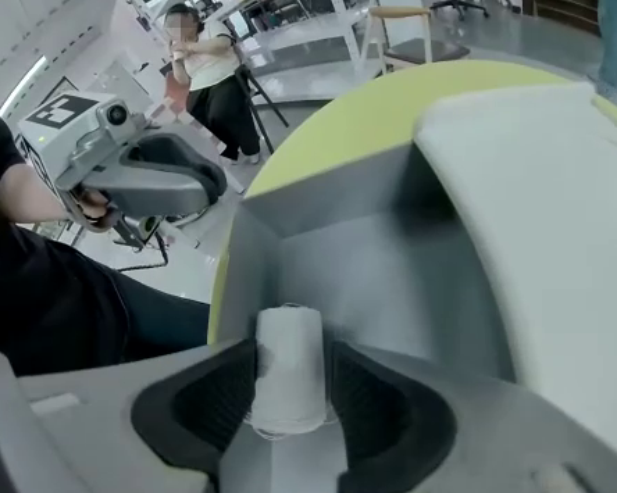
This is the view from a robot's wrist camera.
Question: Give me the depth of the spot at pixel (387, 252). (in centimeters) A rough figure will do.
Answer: The depth is 14 centimeters.

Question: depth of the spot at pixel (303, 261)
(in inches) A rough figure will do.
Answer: It's roughly 6 inches from the lens.

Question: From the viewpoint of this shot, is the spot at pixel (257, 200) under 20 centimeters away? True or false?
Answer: True.

